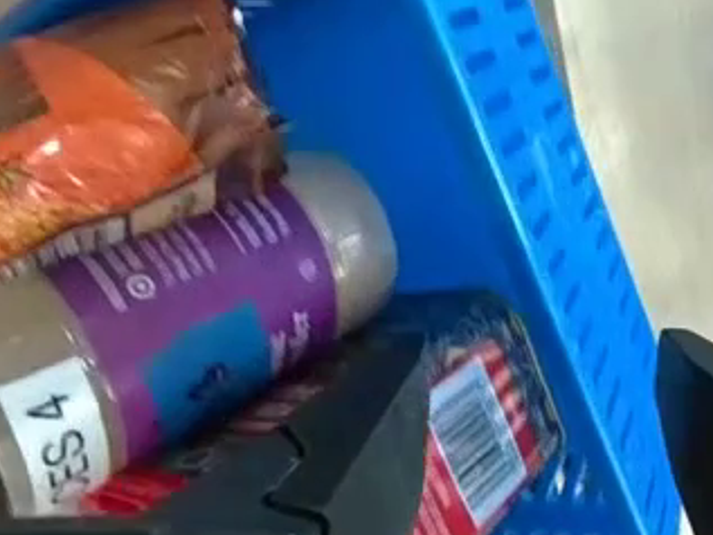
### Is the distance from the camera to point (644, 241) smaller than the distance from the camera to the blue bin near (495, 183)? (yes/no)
no

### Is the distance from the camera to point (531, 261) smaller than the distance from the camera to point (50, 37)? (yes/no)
yes

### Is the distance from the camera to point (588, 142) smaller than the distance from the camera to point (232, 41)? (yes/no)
no

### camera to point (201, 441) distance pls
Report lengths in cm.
14.2 cm

